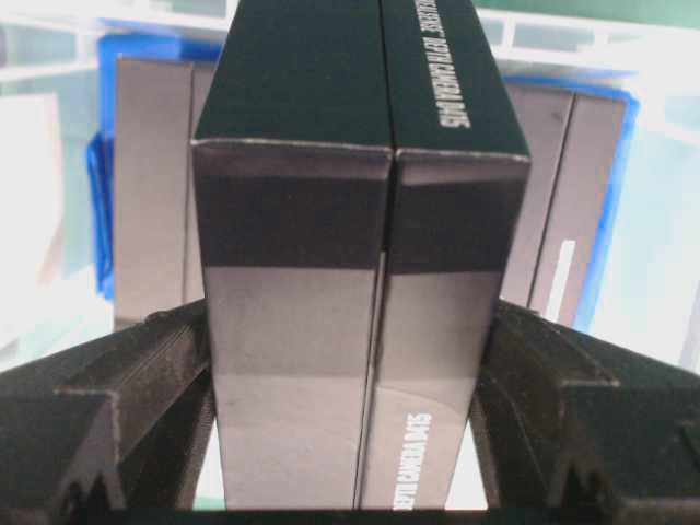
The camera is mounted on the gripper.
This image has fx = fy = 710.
Check whether the distance from the camera to the box @ 350,164 is below 0.2 m.
[A] Yes
[B] No
=> [A] Yes
Which sits closer to the camera, the spot at 574,168 or the spot at 51,305, in this frame?
[A] the spot at 51,305
[B] the spot at 574,168
=> [B] the spot at 574,168
Taking the spot at 396,253 as the reference, how far behind it is the spot at 369,453 in depth?
[A] 0.062 m
[B] 0.039 m
=> [B] 0.039 m
How far is the spot at 267,314 from me, looking through this camera?
[A] 0.182 m
[B] 0.113 m
=> [B] 0.113 m
For this photo, is the spot at 149,198 or the spot at 237,265 closer to the camera?
[A] the spot at 237,265
[B] the spot at 149,198
=> [A] the spot at 237,265
What's the spatial distance between the box @ 350,164 and the spot at 237,265?
=> 0.024 m
Please determine how far apart the spot at 267,314 and the spot at 51,305 are.
[A] 0.459 m
[B] 0.164 m
[C] 0.098 m
[D] 0.275 m
=> [D] 0.275 m
